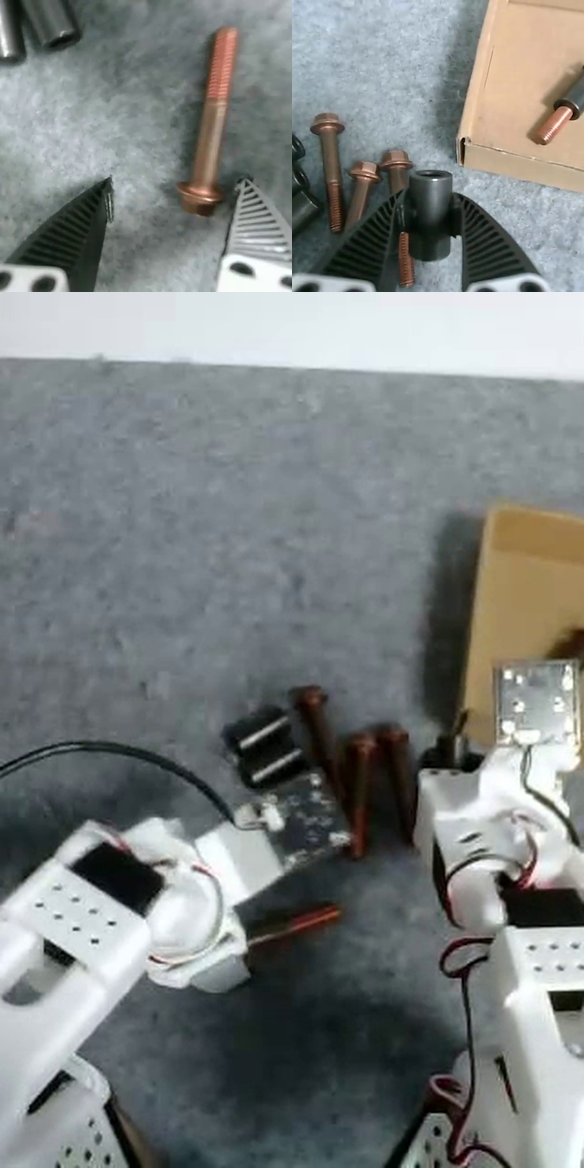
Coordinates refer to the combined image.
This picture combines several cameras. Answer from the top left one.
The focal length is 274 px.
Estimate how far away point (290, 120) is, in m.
0.113
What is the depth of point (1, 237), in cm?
15.7
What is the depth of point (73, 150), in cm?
13.8
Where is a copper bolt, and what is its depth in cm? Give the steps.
Pixel: (211, 121)
Edges: (197, 213), (215, 34)
Apparent size = √((215 - 197)² + (213 - 34)²) = 180 px
Physical size ≈ 7.5 cm
Depth = focal length × physical size / apparent size = 274 × 7.5 / 180 = 11.4 cm
